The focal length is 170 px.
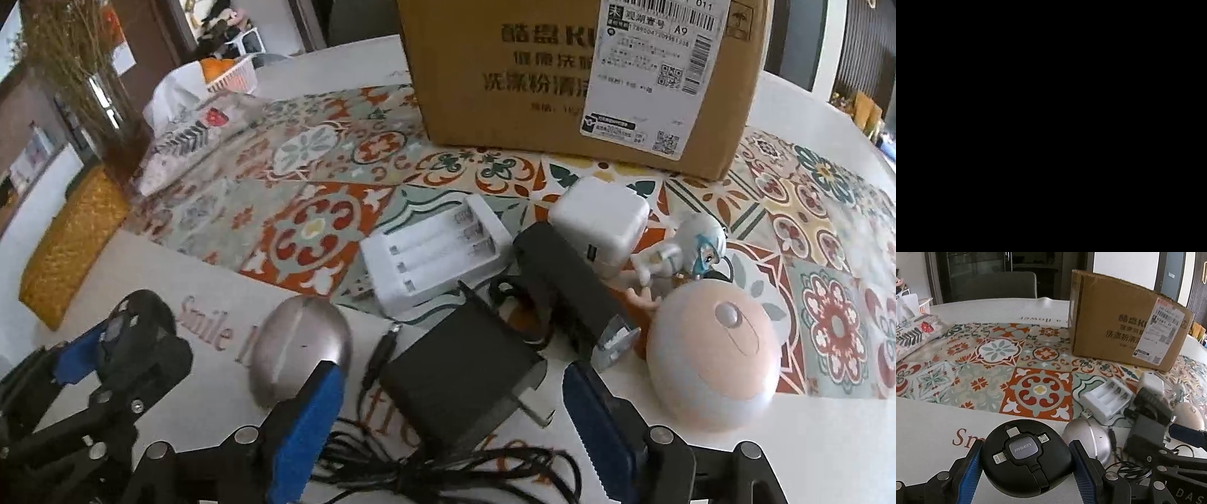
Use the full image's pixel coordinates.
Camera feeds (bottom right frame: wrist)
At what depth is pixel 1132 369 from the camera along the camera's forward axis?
314 millimetres

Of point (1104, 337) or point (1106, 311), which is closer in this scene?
point (1106, 311)

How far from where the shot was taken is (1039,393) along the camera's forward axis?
238mm

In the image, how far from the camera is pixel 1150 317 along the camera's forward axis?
0.243 meters

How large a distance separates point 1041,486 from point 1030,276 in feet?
2.591

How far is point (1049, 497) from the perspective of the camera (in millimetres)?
134

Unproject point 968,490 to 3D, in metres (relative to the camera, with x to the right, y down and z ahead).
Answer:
(-0.040, 0.056, 0.064)

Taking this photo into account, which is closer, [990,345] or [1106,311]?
[1106,311]

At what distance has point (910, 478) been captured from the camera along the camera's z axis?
0.383ft

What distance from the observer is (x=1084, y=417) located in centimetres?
21.1

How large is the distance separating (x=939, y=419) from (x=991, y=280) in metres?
0.726

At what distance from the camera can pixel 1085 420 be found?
0.177 m

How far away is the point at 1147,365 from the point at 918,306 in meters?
0.547

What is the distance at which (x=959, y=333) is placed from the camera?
38.5 centimetres

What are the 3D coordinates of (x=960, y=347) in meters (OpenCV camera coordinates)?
(-0.190, -0.070, 0.326)

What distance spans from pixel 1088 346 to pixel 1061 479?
248 millimetres

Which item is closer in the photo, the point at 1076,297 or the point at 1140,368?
the point at 1076,297
